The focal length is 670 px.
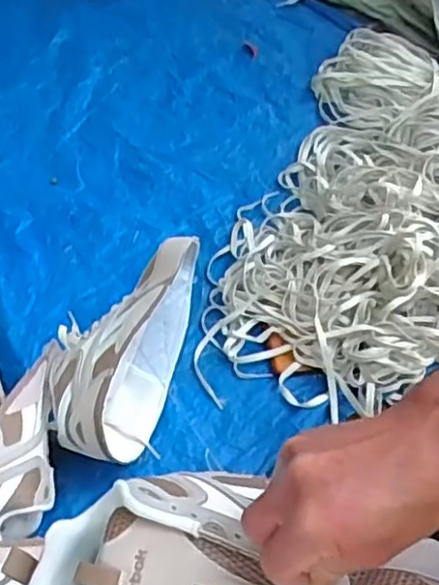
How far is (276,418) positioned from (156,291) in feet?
0.719

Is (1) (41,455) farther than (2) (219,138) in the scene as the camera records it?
No

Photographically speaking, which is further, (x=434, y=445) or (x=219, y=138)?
(x=219, y=138)

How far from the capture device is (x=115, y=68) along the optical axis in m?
1.116

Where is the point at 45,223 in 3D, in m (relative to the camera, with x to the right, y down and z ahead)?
(-0.244, -0.096, 0.937)

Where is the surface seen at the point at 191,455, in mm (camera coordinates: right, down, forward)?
(-31, 183, 751)

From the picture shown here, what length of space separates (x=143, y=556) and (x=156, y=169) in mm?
731

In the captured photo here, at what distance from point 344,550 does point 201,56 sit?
38.89 inches

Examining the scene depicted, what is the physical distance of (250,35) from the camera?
113.0 cm

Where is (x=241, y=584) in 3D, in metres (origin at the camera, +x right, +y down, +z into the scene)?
(0.011, 0.144, 0.331)

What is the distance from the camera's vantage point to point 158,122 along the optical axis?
41.41 inches

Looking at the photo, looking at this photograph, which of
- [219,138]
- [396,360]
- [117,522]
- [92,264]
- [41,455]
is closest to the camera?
[117,522]

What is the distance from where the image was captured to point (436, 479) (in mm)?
292

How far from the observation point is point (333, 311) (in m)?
0.798

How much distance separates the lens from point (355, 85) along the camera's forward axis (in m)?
1.027

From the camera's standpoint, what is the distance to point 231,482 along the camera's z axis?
409 millimetres

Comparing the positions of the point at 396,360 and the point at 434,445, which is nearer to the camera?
the point at 434,445

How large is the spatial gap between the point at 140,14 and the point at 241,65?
226 mm

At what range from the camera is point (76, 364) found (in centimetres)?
68.0

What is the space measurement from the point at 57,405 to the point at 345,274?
37.2 cm

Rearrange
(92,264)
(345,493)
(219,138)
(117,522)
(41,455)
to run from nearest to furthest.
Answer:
(345,493) < (117,522) < (41,455) < (92,264) < (219,138)

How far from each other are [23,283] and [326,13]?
2.321 ft

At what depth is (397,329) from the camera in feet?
2.601
